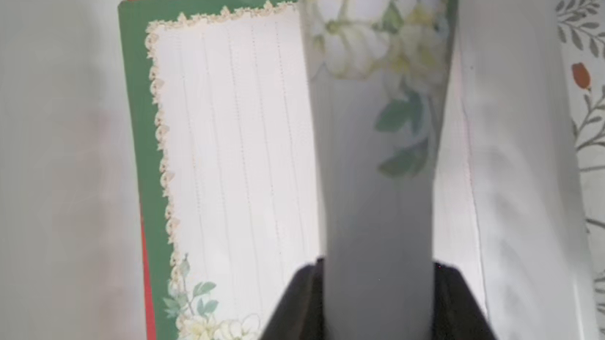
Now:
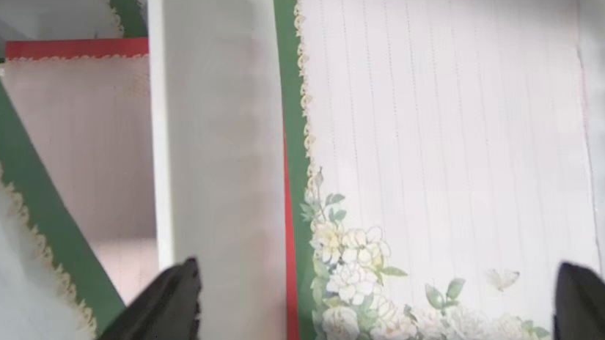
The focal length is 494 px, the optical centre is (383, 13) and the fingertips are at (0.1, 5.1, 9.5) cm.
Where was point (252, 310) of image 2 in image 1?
out of view
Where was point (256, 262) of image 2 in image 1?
out of view
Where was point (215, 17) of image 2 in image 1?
[46, 93]
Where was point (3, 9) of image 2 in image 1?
out of view
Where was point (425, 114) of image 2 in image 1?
[303, 184]
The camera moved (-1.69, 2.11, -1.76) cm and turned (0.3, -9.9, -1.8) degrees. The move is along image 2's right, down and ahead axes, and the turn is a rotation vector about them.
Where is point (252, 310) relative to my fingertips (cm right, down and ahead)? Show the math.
Match in image 1: out of view, so can't triangulate
Depth ≈ 20.1 cm
Right of the camera ≈ -5.3 cm
Down from the camera ≈ 11.3 cm
Offset = (right, down, depth) − fingertips = (-5.3, 11.3, 20.1) − (0.1, 5.1, 9.5) = (-5.4, 6.2, 10.6) cm
Would the fingertips close on that exact spot? no
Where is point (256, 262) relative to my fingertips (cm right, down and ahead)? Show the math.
Match in image 1: out of view, so can't triangulate
Depth ≈ 20.7 cm
Right of the camera ≈ -5.3 cm
Down from the camera ≈ 9.8 cm
Offset = (right, down, depth) − fingertips = (-5.3, 9.8, 20.7) − (0.1, 5.1, 9.5) = (-5.4, 4.7, 11.2) cm
Would the fingertips close on that exact spot? no
